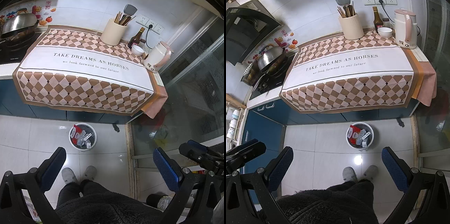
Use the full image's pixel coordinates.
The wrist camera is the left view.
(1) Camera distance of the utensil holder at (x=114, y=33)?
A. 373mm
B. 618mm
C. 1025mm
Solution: B
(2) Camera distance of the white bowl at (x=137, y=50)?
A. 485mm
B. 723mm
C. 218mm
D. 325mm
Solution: B
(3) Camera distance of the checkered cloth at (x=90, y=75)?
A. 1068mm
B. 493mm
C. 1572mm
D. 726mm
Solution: B
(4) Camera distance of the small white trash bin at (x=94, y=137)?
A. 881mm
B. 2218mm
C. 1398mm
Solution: A
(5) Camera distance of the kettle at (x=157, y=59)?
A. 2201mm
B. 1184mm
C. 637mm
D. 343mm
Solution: C
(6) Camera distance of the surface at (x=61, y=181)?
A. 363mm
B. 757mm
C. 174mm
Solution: B
